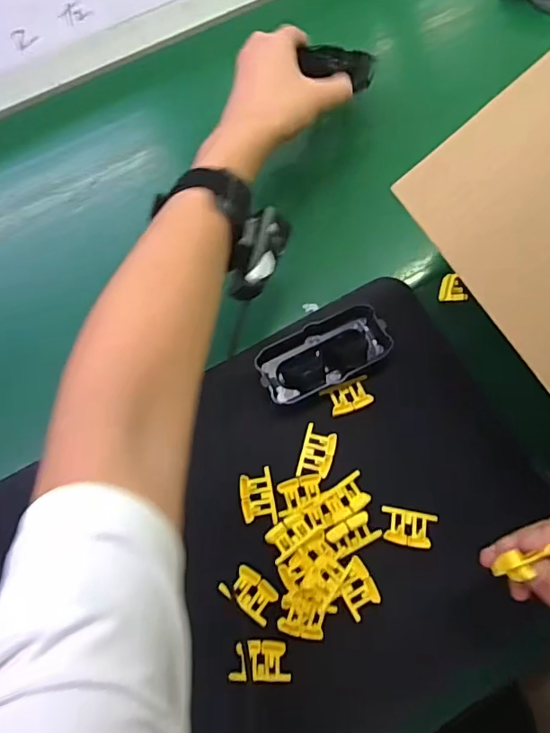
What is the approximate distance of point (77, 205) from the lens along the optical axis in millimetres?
515

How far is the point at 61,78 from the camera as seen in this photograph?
0.579 metres

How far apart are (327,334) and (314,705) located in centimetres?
30.6

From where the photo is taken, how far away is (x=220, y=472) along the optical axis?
412 millimetres

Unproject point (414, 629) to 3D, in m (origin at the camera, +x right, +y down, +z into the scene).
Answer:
(0.119, 0.224, 0.432)

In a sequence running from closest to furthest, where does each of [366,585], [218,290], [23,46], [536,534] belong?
[536,534]
[218,290]
[366,585]
[23,46]

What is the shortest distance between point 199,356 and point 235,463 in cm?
13.4

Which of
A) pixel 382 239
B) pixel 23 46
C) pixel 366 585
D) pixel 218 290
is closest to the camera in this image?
pixel 218 290

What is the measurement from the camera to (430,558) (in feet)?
1.459

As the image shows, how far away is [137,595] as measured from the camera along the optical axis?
20.8 cm

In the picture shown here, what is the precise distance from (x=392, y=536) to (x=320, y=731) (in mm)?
167

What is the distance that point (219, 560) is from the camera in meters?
0.398

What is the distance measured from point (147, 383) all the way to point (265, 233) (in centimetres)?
16.6

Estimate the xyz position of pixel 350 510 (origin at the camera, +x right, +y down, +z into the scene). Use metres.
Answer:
(0.061, 0.115, 0.405)

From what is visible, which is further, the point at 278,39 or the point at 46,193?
the point at 46,193

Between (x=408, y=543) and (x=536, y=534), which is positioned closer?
(x=536, y=534)

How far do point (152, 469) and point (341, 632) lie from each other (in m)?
0.278

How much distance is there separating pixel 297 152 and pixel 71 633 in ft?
1.646

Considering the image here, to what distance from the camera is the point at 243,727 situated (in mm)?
370

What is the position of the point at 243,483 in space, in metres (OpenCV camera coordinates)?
(-0.025, 0.095, 0.412)

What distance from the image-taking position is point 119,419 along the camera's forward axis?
259 millimetres

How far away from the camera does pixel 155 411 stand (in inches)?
10.79
